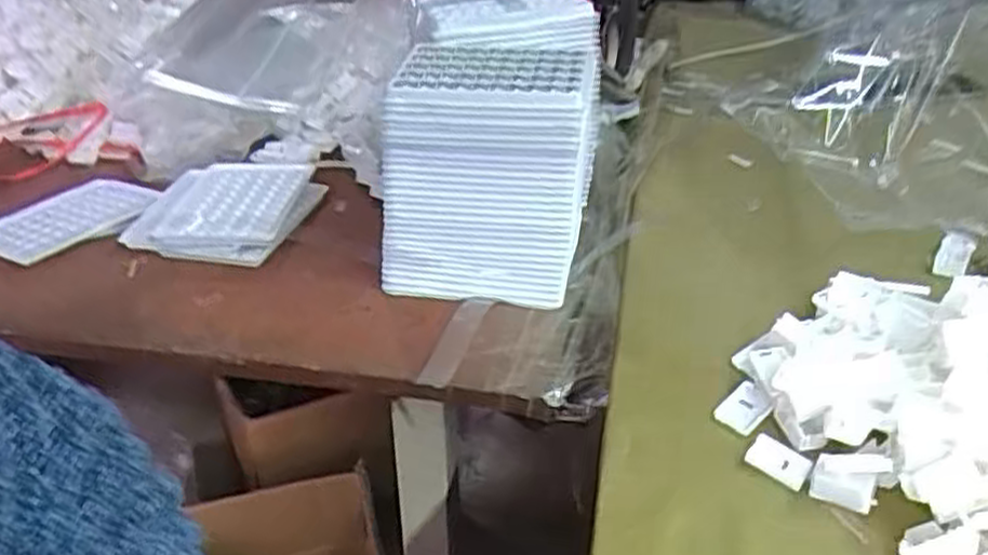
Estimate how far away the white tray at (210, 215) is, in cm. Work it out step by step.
Endpoints: (119, 241), (327, 187)
Physical span ≈ 17.6 cm
Span in the image = sqrt((327 - 119)^2 + (241 - 187)^2) = 215 px
Focal length ≈ 830 px
Distance = focal length * physical span / span in the image = 830 * 17.6 / 215 = 67.9 cm
